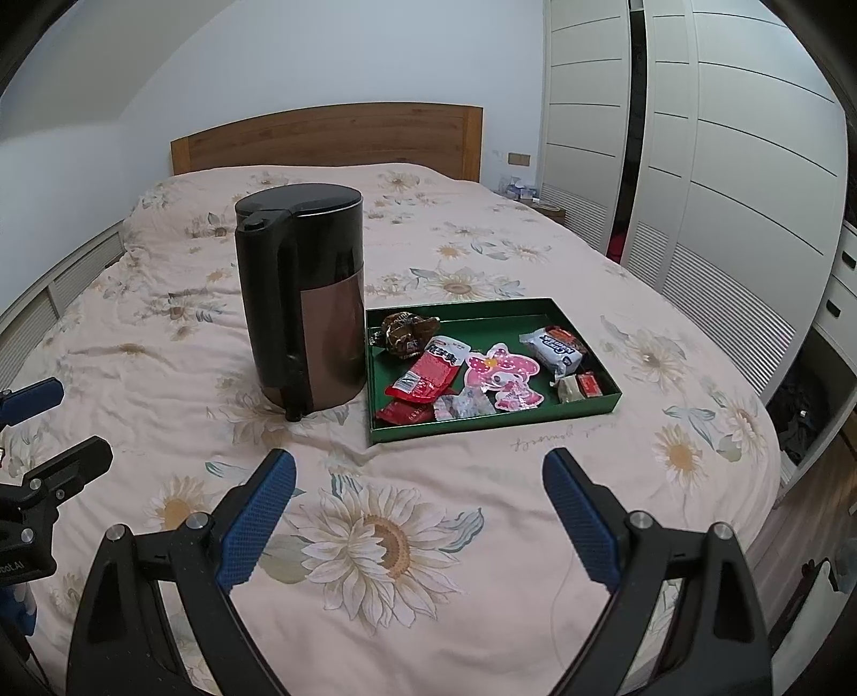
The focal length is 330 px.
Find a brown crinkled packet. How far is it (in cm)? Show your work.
Pixel: (405, 332)
Endpoints: (388, 314), (425, 346)
Span in pixels = sqrt((425 - 388)^2 + (346 - 314)^2) = 49 px
True span: about 6.2 cm
Depth = focal length * true span / span in pixels = 330 * 6.2 / 49 = 41.8 cm
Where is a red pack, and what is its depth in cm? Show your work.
Pixel: (429, 375)
Endpoints: (417, 360), (447, 387)
Span in pixels = sqrt((447 - 417)^2 + (387 - 360)^2) = 40 px
True span: about 4.9 cm
Depth = focal length * true span / span in pixels = 330 * 4.9 / 40 = 40.4 cm
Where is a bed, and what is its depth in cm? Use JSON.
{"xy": [375, 536], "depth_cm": 24.1}
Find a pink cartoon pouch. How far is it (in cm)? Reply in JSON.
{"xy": [501, 375], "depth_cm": 39.7}
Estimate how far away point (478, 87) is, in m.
1.472
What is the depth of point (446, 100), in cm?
149.7
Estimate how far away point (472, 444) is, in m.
0.318
